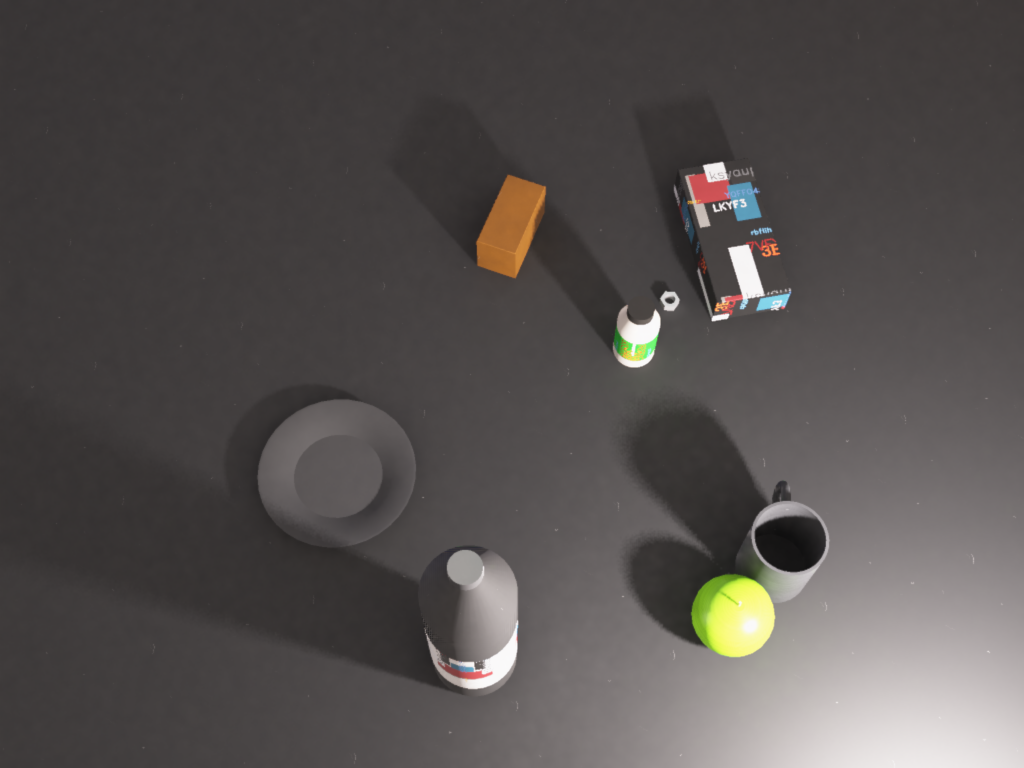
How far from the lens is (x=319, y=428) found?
1.456 metres

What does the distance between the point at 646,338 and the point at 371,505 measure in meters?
0.353

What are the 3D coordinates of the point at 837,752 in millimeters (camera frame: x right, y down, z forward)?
(329, 373, 1318)

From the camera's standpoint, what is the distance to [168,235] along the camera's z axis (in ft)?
5.155

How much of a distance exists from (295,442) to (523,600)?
309 mm

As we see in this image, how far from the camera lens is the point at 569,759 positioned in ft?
4.314

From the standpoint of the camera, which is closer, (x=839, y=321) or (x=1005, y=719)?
(x=1005, y=719)

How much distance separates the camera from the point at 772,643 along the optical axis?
4.477ft

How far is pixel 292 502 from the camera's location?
142.1cm

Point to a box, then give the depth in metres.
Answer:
(511, 226), 1.510 metres

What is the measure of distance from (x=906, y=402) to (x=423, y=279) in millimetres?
575

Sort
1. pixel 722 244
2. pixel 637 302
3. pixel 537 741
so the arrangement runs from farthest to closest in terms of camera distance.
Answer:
pixel 722 244, pixel 637 302, pixel 537 741

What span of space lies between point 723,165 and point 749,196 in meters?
0.052

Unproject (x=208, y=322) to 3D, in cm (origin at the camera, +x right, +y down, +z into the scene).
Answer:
(-35.4, -7.2, 152.2)

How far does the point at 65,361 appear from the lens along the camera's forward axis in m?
1.501

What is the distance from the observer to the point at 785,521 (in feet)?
4.486

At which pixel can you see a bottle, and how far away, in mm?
(636,332), 1430 mm

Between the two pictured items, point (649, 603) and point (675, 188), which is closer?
point (649, 603)

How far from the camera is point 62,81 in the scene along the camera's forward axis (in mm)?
1667
